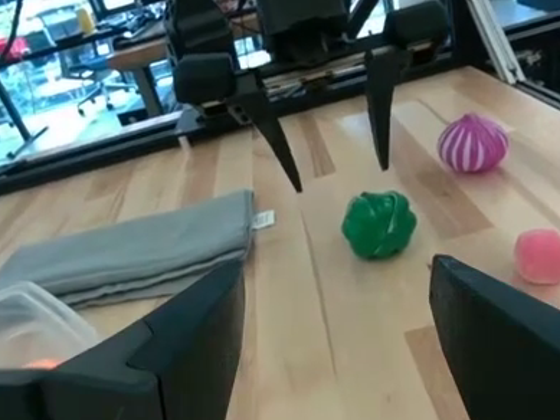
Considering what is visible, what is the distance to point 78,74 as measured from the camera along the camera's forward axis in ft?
11.675

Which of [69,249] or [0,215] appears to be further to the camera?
[0,215]

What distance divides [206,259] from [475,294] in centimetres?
31.3

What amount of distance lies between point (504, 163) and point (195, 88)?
0.274m

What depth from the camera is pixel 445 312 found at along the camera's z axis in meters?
0.095

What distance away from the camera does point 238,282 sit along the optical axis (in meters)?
0.096

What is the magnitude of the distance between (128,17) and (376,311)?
368.3 centimetres

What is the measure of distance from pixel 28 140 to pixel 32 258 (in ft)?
11.563

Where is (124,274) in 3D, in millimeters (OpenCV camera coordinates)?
(-127, 52, 385)

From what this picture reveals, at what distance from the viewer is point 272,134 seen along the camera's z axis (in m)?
0.323

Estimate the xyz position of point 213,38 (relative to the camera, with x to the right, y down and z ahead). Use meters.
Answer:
(-0.084, -0.218, 0.587)

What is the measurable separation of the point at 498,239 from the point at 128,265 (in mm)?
288

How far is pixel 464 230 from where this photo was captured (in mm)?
340

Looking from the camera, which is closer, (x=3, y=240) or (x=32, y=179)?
(x=3, y=240)

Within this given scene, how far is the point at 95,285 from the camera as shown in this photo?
1.275 feet

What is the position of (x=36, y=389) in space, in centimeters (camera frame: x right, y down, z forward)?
(-1.8, 1.4, 3.6)

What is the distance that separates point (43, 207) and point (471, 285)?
625 mm

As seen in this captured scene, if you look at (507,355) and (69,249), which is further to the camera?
(69,249)

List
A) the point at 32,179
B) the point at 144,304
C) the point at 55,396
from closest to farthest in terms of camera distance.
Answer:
the point at 55,396
the point at 144,304
the point at 32,179

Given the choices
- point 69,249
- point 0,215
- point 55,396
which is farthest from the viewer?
point 0,215

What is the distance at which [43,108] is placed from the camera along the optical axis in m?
3.647

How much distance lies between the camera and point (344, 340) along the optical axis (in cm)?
28.3

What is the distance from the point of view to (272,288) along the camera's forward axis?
1.126 ft
